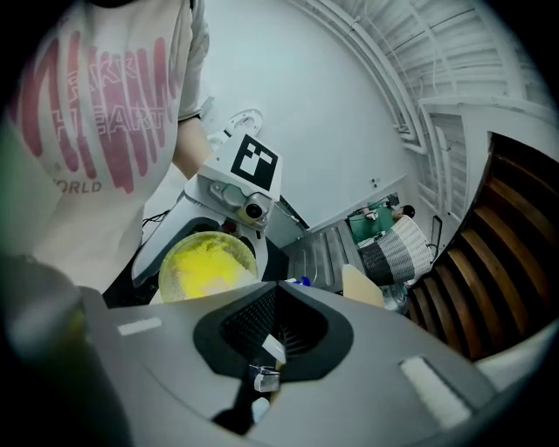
Q: Does the spot at pixel 362,289 lie beyond 0.3 meters of the camera? Answer yes or no.
A: yes
Q: Does the spot at pixel 191,161 lie beyond 0.5 meters of the camera? Answer yes or no.
A: no
Q: Does the spot at pixel 296,147 lie beyond 3 meters of the camera? Answer yes or no.
A: no
Q: Does the spot at pixel 307,273 lie beyond 0.3 meters of the camera? Answer yes or no.
A: yes
Q: Does the spot at pixel 321,197 lie beyond 4 meters of the camera? Answer yes or no.
A: no
Q: Does the spot at pixel 244,100 lie beyond 3.6 meters of the camera? Answer yes or no.
A: no
Q: How far does the spot at pixel 296,147 sit from the spot at pixel 191,161?
A: It's about 1.84 meters.
